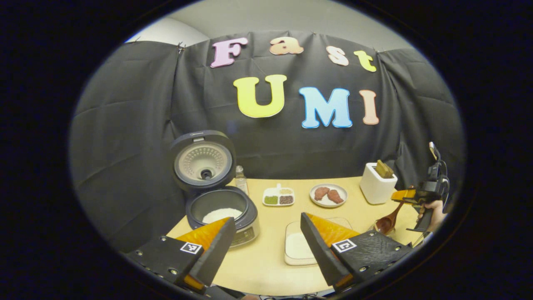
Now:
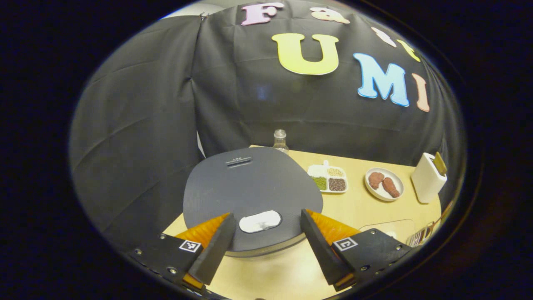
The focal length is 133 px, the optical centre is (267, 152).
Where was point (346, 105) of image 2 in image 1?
[292, 139]
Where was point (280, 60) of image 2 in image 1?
[239, 106]
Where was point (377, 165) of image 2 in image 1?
[324, 181]
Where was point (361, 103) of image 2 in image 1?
[305, 134]
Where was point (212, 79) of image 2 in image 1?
[187, 122]
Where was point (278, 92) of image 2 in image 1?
[238, 134]
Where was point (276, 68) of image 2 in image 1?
[237, 112]
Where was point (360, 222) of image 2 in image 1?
hidden
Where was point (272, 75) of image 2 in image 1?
[233, 119]
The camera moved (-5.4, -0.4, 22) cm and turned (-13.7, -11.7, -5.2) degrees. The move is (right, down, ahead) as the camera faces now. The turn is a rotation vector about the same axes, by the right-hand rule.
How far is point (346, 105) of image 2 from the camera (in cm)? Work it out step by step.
Same point in image 1: (292, 139)
Lens distortion: too large to triangulate
Estimated depth ~ 56.7 cm
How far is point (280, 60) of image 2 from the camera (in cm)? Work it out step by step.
Same point in image 1: (239, 106)
Lens distortion: too large to triangulate
Estimated depth ~ 54.1 cm
